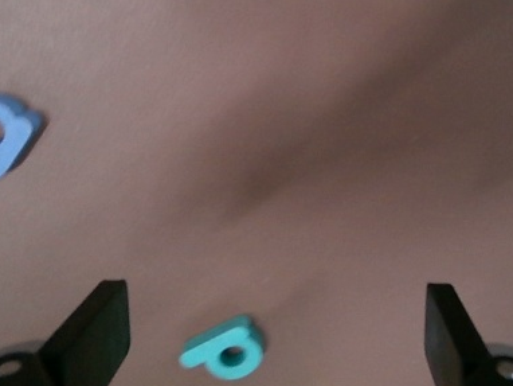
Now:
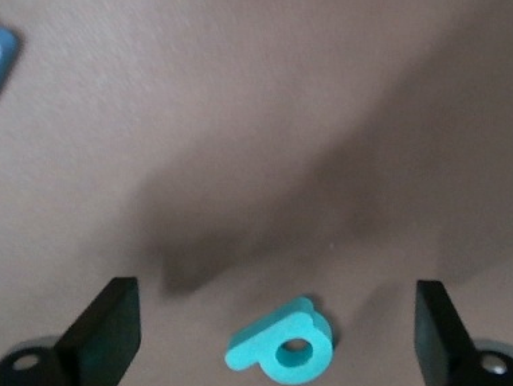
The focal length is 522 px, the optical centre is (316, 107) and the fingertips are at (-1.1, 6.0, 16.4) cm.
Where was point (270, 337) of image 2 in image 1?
[215, 345]
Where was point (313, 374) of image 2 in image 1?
[246, 372]
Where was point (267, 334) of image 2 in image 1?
[213, 342]
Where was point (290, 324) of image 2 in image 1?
[231, 336]
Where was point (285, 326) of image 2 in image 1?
[226, 337]
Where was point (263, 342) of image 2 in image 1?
[209, 348]
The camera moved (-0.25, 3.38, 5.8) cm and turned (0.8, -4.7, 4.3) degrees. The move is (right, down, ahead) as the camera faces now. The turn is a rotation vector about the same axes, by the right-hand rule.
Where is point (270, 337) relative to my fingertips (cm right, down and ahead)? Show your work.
Match in image 1: (215, 345)
Lens distortion: small, but the shift is too small to rely on once the turn is undone
Depth by eye ≈ 16.2 cm
Right of the camera = (x − centre x) × depth / focal length = (270 − 316) × 16.2 / 522 = -1.4 cm
Down from the camera = (y − centre y) × depth / focal length = (337 − 107) × 16.2 / 522 = 7.1 cm
Offset = (right, down, depth) − fingertips = (-1.4, 7.1, 16.2) − (-1.1, 6.0, 16.4) = (-0.3, 1.1, -0.2) cm
Is that point where the fingertips would close? maybe
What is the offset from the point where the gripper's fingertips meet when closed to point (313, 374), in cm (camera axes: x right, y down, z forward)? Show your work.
Match in image 1: (246, 372)
Lens distortion: small
With the camera's turn undone = (246, 372) rotated by (-0.8, 4.7, -4.3) degrees = (309, 383)
Shift in y = 383 − 374 = 9 px, too small to triangulate
Depth by eye ≈ 16.6 cm
Right of the camera = (x − centre x) × depth / focal length = (313 − 316) × 16.6 / 522 = -0.1 cm
Down from the camera = (y − centre y) × depth / focal length = (374 − 107) × 16.6 / 522 = 8.5 cm
Offset = (right, down, depth) − fingertips = (-0.1, 8.5, 16.6) − (-1.1, 6.0, 16.4) = (1.0, 2.5, 0.2) cm
Is that point where the fingertips would close? no
